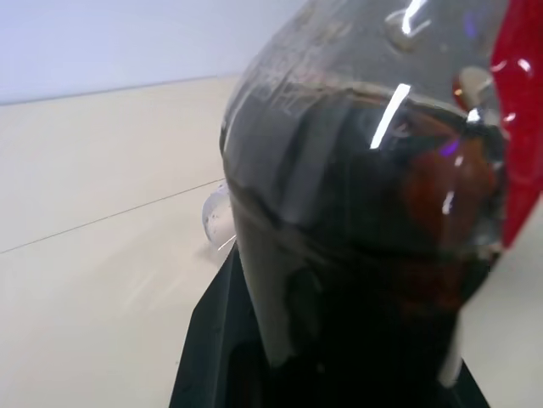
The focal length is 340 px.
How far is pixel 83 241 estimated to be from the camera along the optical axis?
0.767 ft

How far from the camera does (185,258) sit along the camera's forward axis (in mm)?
222

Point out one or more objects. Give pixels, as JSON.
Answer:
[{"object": "bottle", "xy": [364, 213]}, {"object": "drink", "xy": [355, 280]}]

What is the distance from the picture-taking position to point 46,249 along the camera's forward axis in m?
0.225

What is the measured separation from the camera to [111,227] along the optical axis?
0.249 metres
